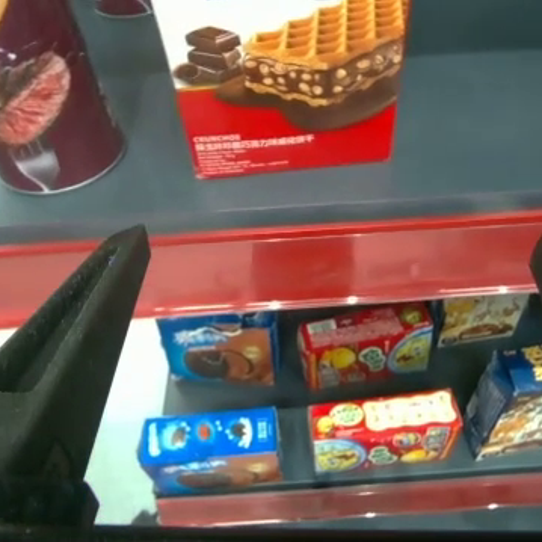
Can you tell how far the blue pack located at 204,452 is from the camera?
479 millimetres
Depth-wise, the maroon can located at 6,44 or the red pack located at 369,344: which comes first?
The maroon can
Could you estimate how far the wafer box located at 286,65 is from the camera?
202 millimetres
